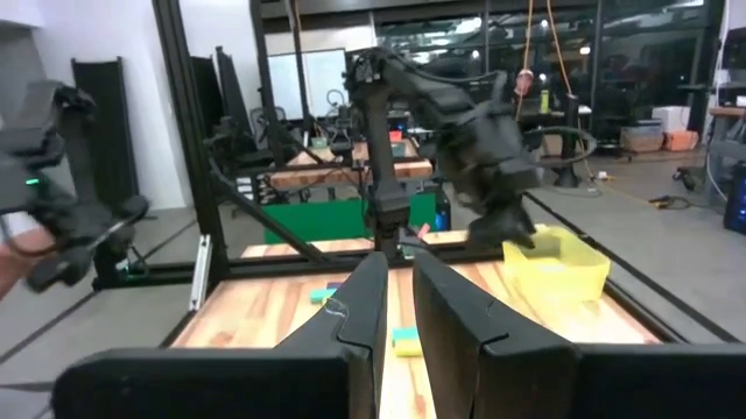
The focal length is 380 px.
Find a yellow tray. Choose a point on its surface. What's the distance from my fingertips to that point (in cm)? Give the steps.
Where the fingertips would meet: at (408, 272), depth ≈ 10.9 cm
Yellow tray: at (557, 271), depth ≈ 61.1 cm
Forward = object depth − fingertip depth = 61.1 − 10.9 = 50.2 cm
Right of the fingertips ≈ 29.1 cm
Down from the fingertips ≈ 8.5 cm
Straight-line distance = √(forward² + right² + down²) = √(50.2² + 29.1² + 8.5²) = 58.6 cm
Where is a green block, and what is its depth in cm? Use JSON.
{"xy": [402, 333], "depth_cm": 56.2}
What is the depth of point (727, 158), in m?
3.249
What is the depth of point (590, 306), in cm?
60.8
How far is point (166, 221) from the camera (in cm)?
416.1
